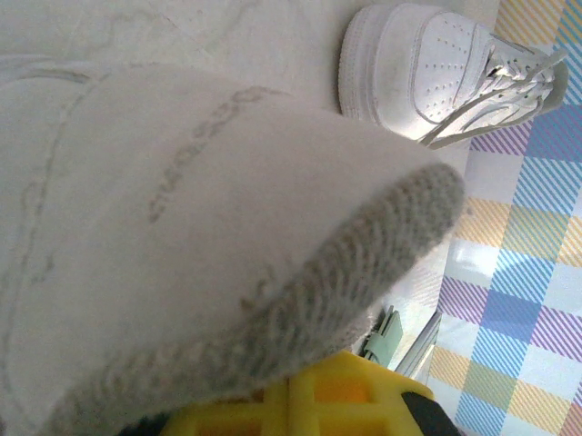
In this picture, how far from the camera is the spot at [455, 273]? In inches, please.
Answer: Somewhere near 28.8 in.
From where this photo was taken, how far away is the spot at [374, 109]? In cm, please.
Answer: Looks like 22.2 cm.
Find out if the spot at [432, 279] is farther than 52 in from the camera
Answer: No.
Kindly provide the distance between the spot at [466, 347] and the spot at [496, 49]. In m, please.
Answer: 0.687 m
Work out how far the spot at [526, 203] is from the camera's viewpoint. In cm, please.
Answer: About 62.4 cm from the camera.
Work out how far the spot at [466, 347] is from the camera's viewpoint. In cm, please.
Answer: 75.9 cm from the camera.
